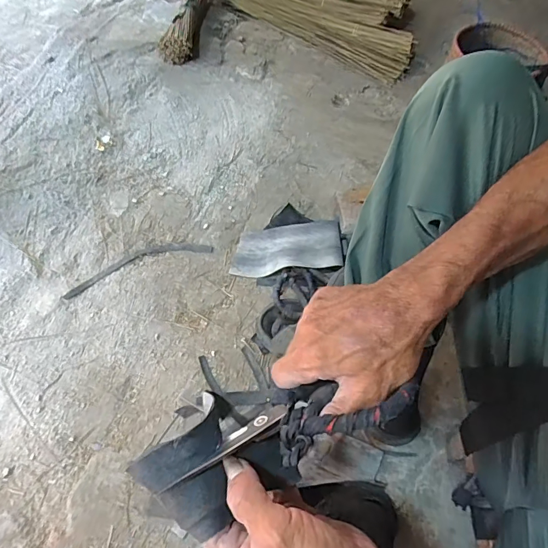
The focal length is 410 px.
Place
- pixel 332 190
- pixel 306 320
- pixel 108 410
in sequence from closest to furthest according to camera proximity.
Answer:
1. pixel 306 320
2. pixel 108 410
3. pixel 332 190

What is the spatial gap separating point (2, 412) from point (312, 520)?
57.1 centimetres

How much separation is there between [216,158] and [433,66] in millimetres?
675

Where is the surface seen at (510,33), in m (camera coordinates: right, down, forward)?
(0.584, -0.594, 1.015)

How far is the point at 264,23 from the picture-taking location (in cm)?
115.2

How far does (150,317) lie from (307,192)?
410 millimetres

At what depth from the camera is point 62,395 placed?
2.090 feet

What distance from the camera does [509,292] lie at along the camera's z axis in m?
0.39

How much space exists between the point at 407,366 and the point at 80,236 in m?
0.69

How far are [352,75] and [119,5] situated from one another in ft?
2.28

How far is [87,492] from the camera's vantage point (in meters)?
0.57

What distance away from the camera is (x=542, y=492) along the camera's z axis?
0.34 meters

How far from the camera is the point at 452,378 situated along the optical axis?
685mm

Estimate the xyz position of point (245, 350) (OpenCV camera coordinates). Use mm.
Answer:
(-47, 127, 682)

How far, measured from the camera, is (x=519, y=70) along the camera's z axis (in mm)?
384

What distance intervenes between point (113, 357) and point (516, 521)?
57.2 centimetres

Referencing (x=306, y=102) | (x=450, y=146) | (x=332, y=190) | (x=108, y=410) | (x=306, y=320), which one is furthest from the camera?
(x=306, y=102)

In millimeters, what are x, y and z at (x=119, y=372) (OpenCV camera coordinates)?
(-247, 158, 658)

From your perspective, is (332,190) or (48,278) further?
(332,190)

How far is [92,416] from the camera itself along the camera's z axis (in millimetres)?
623

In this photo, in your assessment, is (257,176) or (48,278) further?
(257,176)

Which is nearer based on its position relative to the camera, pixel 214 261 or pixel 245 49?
pixel 214 261

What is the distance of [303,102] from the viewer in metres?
1.02
